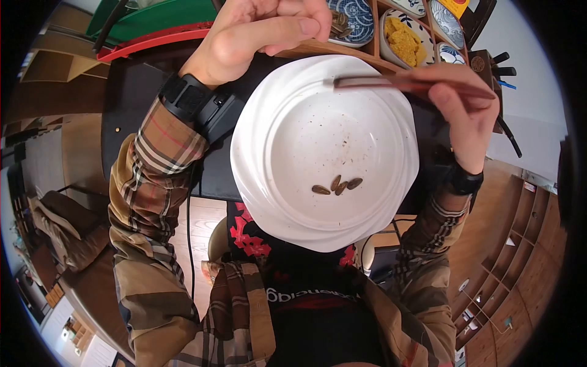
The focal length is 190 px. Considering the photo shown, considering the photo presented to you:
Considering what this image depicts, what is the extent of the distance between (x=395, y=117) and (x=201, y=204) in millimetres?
1074

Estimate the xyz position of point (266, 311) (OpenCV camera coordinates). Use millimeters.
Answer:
(-25, 163, 199)

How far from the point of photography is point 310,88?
0.529 ft

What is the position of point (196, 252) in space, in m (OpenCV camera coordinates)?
(-0.579, 0.452, 1.070)

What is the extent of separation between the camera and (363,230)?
0.21m

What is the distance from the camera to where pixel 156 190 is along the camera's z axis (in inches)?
6.49

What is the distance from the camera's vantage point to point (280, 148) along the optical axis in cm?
20.9

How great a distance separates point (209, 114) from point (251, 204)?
0.329 feet

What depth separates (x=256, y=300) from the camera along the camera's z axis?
22.2 centimetres

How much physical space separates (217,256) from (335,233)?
415mm

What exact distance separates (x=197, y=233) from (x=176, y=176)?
998 millimetres

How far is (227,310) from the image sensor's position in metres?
0.20

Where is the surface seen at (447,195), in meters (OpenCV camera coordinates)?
(0.218, 0.017, 0.183)

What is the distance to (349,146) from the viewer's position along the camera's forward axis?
0.713 ft

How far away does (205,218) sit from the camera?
3.412 ft

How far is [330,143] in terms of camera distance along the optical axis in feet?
0.70
